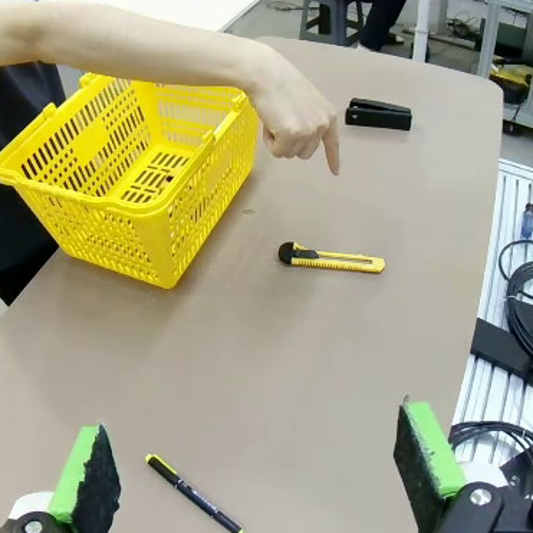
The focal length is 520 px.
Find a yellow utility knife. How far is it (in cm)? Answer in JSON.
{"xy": [334, 259], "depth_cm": 69.0}
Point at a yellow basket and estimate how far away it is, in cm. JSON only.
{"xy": [153, 239], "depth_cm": 58.7}
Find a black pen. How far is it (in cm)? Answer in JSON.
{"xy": [191, 494], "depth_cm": 50.6}
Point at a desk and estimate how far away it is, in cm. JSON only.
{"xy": [338, 375], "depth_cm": 58.9}
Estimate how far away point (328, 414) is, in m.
0.559
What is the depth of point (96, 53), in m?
0.501
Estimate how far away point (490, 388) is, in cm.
69.8
